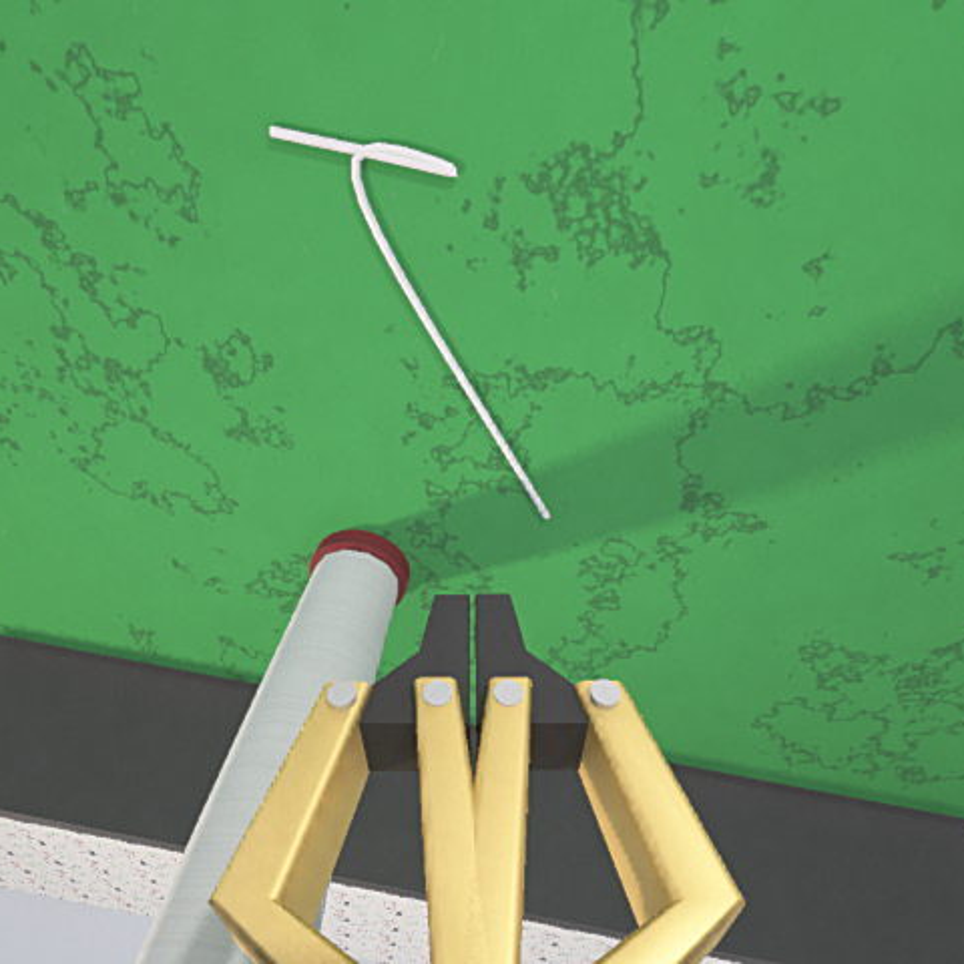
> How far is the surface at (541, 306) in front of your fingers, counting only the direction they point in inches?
10.8
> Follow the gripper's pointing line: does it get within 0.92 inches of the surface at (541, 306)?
no
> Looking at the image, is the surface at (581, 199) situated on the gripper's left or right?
right
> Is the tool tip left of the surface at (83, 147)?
no
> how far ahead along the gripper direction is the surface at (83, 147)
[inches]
12.0
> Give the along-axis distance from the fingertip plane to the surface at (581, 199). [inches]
10.7
